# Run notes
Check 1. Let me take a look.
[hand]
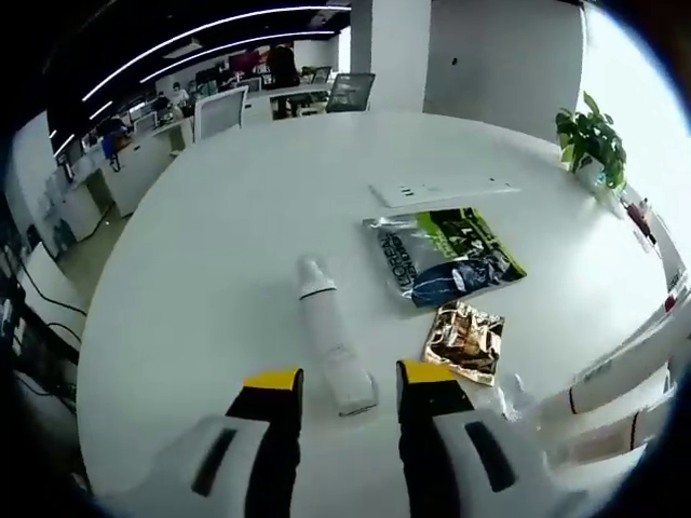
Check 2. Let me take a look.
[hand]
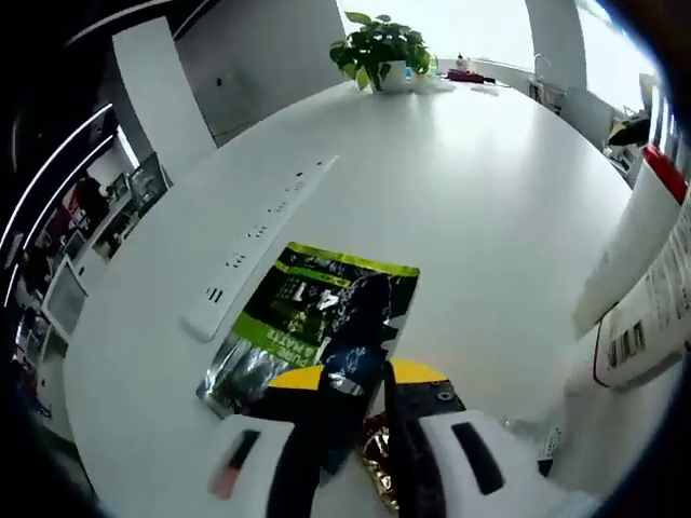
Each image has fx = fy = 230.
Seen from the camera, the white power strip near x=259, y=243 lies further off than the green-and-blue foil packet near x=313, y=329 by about seventy-nine millimetres.
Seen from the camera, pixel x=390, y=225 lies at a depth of one hundred ninety-seven millimetres.
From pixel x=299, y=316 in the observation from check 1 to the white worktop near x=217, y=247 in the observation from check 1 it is one hundred thirty-four millimetres.
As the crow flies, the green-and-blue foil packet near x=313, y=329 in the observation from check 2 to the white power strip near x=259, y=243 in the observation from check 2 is one hundred twenty-two millimetres.
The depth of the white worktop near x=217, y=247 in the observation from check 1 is two hundred twenty-three millimetres.
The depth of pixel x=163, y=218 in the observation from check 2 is three hundred seventy-eight millimetres.
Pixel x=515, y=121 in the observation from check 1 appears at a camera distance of one thousand six hundred thirty-seven millimetres.
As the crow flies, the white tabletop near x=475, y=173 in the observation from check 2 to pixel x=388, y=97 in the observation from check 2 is five hundred fifty-one millimetres.
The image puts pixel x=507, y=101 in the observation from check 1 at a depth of one thousand five hundred ninety-four millimetres.
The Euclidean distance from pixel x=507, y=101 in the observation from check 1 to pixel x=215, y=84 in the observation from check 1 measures four thousand eight hundred ninety-three millimetres.
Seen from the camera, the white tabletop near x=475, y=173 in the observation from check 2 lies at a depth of two hundred twenty-six millimetres.
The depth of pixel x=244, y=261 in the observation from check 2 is two hundred eight millimetres.
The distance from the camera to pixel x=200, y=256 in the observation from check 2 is two hundred thirty-six millimetres.
